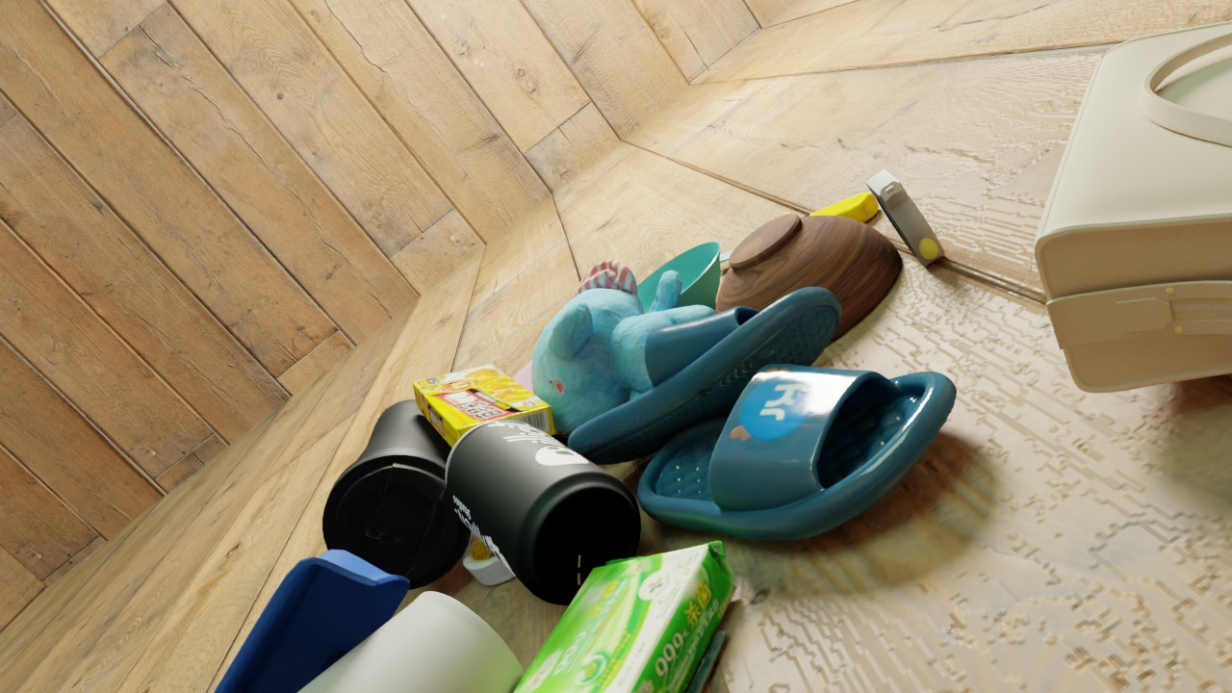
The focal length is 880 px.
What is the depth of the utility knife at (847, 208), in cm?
80.7
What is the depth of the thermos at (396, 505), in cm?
72.8
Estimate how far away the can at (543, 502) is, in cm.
55.4
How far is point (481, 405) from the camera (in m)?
0.708
